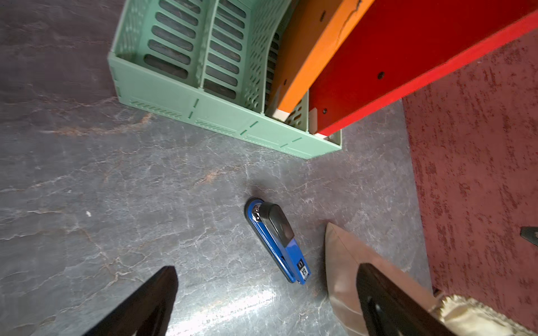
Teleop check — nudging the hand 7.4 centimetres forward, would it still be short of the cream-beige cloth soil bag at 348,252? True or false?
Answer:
True
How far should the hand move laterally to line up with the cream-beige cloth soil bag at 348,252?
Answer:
For the cream-beige cloth soil bag at 348,252: 15 centimetres right.
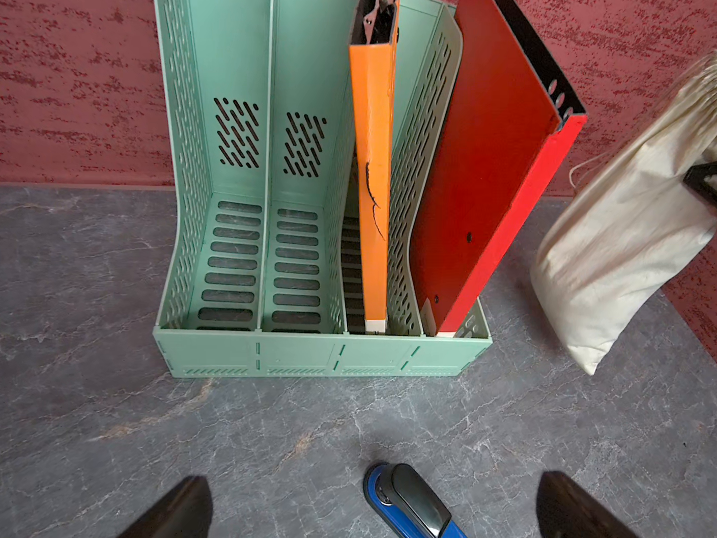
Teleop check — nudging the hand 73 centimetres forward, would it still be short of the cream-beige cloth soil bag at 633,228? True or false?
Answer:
False
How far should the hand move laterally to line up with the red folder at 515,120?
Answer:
For the red folder at 515,120: 9 centimetres right.
